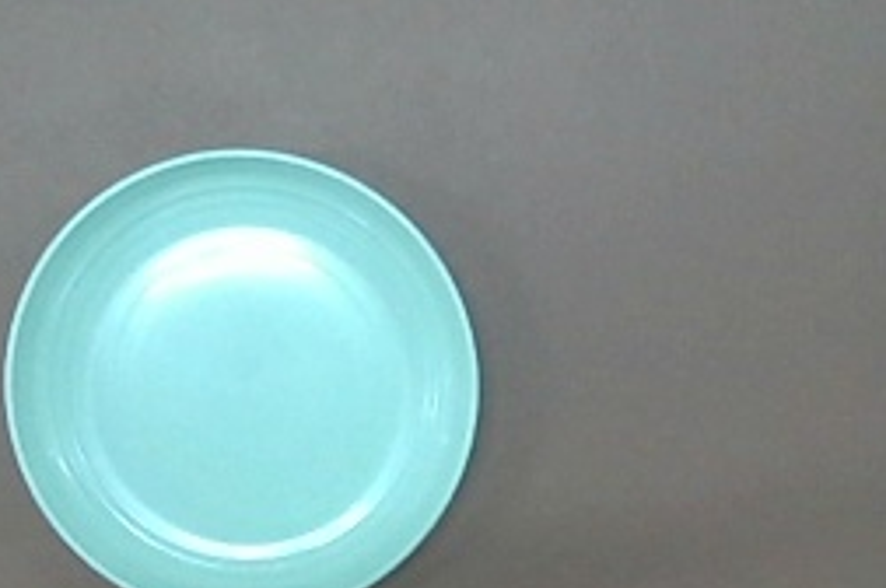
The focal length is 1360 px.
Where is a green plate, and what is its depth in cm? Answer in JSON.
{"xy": [246, 386], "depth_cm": 58.7}
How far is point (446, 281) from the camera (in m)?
0.561
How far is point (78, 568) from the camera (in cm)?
60.0
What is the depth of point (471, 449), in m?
0.596
